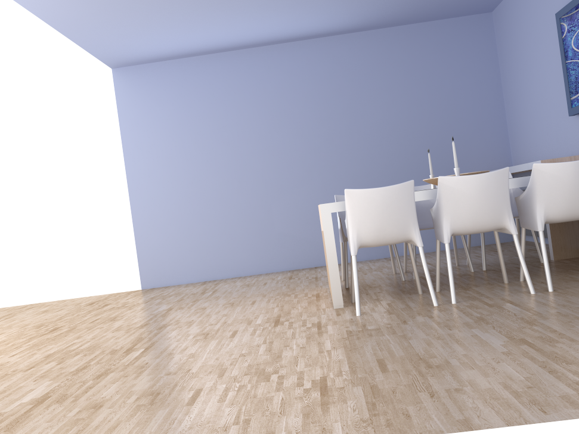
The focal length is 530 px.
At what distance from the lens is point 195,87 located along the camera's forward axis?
634 centimetres

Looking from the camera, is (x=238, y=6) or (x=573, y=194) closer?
(x=573, y=194)

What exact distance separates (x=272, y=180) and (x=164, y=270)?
170 centimetres

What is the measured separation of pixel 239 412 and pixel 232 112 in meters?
4.85

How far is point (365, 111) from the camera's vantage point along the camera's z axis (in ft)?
20.5

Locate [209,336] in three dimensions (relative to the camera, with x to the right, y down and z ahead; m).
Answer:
(-0.50, 0.74, 3.27)

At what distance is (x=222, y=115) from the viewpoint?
6.33 m

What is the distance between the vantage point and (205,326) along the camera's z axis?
11.8ft

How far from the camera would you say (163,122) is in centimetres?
636

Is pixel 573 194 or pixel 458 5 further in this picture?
pixel 458 5

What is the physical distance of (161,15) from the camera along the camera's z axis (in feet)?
16.3

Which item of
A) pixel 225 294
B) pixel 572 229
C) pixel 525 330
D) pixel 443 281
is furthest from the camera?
pixel 225 294

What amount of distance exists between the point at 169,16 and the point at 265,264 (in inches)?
116

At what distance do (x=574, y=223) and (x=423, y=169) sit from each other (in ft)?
6.89

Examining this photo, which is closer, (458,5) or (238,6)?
(238,6)

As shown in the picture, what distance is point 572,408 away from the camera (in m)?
1.59

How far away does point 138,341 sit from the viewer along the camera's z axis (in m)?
3.39

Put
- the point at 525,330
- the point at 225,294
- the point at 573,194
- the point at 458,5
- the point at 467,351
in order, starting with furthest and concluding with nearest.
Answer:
the point at 458,5 > the point at 225,294 > the point at 573,194 > the point at 525,330 > the point at 467,351

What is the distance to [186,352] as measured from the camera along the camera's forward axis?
9.66ft

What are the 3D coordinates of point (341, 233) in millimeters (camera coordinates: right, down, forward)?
(444, 144, 4480)

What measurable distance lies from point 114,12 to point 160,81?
5.27 ft

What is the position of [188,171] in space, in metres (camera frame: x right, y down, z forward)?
(-1.21, -0.54, 6.36)

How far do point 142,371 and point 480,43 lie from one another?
5.41m
